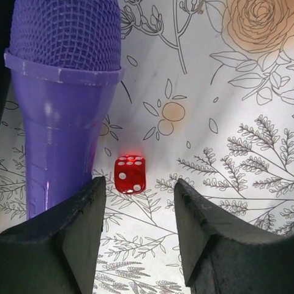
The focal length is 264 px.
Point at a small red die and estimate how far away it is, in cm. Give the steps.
Location: (130, 174)
Edges: (130, 154), (130, 194)
Size in pixels = 194 − 154 = 40 px
Actual size ≈ 2.3 cm
Depth = focal length × actual size ÷ size in pixels = 264 × 2.3 ÷ 40 = 15.2 cm
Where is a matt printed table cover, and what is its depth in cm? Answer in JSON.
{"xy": [261, 202], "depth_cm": 16.8}
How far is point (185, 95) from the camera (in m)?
0.144
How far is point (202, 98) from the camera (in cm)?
14.5
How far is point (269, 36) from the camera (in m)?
0.132
